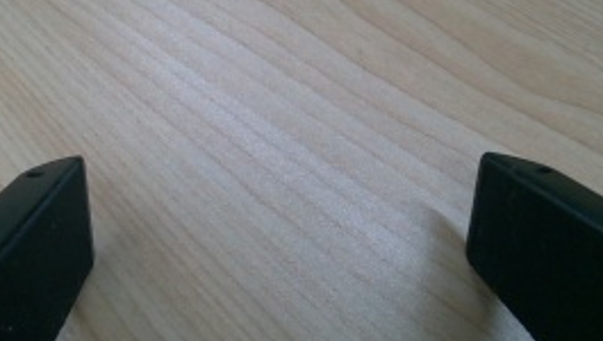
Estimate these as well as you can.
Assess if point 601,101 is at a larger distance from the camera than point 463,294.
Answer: Yes.
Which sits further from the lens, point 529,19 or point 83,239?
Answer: Point 529,19, I'd say.
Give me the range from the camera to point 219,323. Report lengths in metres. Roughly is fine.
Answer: About 0.10m from the camera.
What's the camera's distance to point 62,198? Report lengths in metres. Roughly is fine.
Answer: Maybe 0.07m.
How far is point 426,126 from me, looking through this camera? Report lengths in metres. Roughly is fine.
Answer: 0.12m, roughly.
